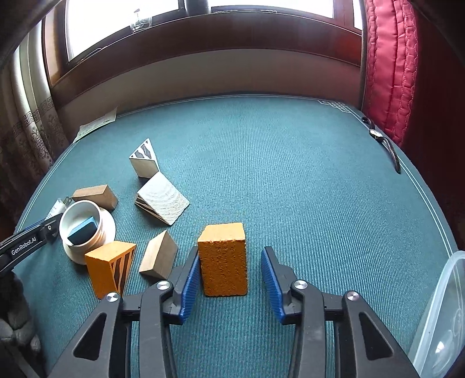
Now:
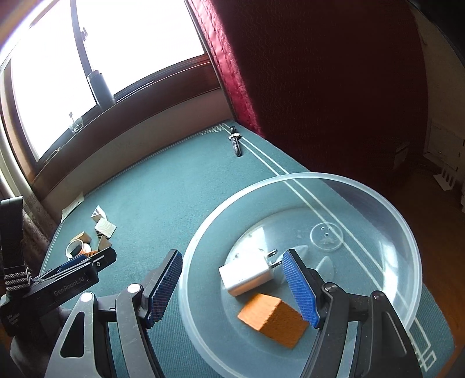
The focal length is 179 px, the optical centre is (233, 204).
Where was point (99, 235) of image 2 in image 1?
[143, 207]
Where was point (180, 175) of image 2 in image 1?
[321, 153]
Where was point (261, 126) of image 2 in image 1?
[404, 142]
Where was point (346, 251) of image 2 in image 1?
out of view
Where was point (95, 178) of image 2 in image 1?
[141, 97]
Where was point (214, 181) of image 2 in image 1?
[386, 199]
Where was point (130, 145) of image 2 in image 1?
[212, 71]
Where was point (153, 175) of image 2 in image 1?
[260, 126]
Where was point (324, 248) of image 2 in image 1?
out of view
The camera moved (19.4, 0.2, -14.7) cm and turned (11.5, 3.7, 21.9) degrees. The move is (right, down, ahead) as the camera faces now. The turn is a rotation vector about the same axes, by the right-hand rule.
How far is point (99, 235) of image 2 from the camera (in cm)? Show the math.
Match in image 1: (143, 207)
Lens distortion: too large to triangulate
Depth by eye ~ 29.5 cm
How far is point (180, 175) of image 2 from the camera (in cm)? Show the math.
Match in image 1: (321, 153)
Lens distortion: too large to triangulate
Depth by eye ~ 37.4 cm
